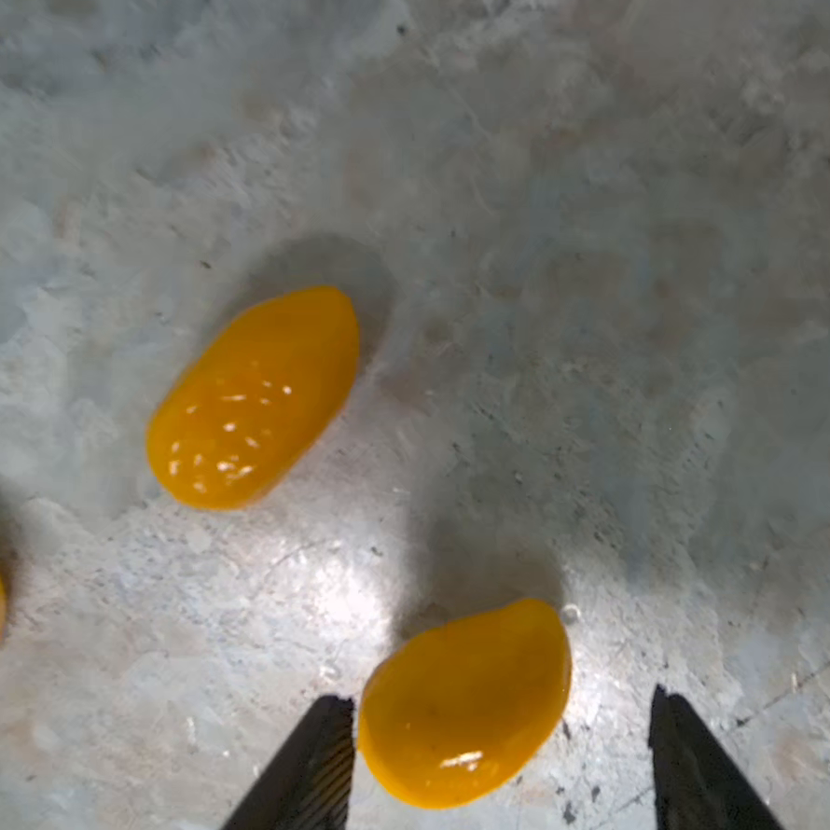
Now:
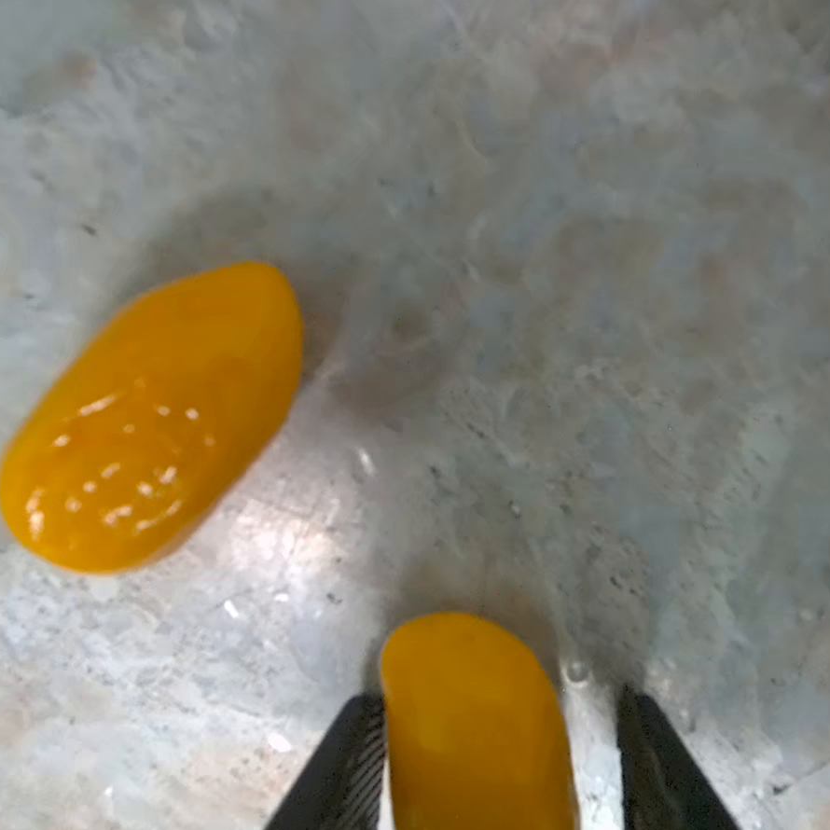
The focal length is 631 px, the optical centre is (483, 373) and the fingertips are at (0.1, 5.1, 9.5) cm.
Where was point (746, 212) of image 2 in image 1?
[686, 246]
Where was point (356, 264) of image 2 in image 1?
[398, 288]
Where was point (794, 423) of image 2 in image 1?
[732, 407]
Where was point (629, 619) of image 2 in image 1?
[611, 569]
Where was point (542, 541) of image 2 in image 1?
[539, 503]
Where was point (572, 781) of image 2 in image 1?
[566, 706]
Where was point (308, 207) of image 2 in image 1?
[364, 247]
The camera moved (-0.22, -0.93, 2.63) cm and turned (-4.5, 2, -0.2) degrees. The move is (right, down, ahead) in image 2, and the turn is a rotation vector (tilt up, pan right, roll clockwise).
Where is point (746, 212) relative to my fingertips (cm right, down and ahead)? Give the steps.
In image 1: (686, 246)
Lens distortion: small
Without the rotation = (686, 246) rotated by (4.5, -2, 0.2) degrees = (666, 196)
Disparity in x = 666 - 746 = -80 px
Pixels from centre = 666 - 483 = 183 px
Depth = (focal length × move right - pixels from centre × move ahead) / disparity = (631 × (-0.22) - 183 × 2.63) / (-80) = (-138.82 - 481.29) / (-80) = -620.11 / (-80) = 7.8 cm
Right of the camera ≈ 3.2 cm
Down from the camera ≈ -1.8 cm
From the fingertips = (right, down, depth) - fingertips = (3.2, -1.8, 7.8) - (0.1, 5.1, 9.5) = (3.1, -6.9, -1.7) cm
Is that point where the fingertips would close? no
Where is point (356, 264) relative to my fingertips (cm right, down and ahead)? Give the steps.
In image 1: (398, 288)
Lens distortion: small
Without the rotation = (398, 288) rotated by (4.5, -2, 0.2) degrees = (374, 236)
Disparity in y = 236 - 264 = -28 px
Pixels from centre = 236 - 373 = -137 px
Depth = (focal length × move down - pixels from centre × move ahead) / disparity = (631 × (-0.93) - (-137) × 2.63) / (-28) = (-586.83 - (-360.31)) / (-28) = -226.52 / (-28) = 8.1 cm
Right of the camera = (x - centre x) × depth / focal length = (356 - 483) × 8.1 / 631 = -1.6 cm
Down from the camera = (y - centre y) × depth / focal length = (264 - 373) × 8.1 / 631 = -1.4 cm
From the fingertips = (right, down, depth) - fingertips = (-1.6, -1.4, 8.1) - (0.1, 5.1, 9.5) = (-1.7, -6.5, -1.4) cm
Is that point where the fingertips would close? no
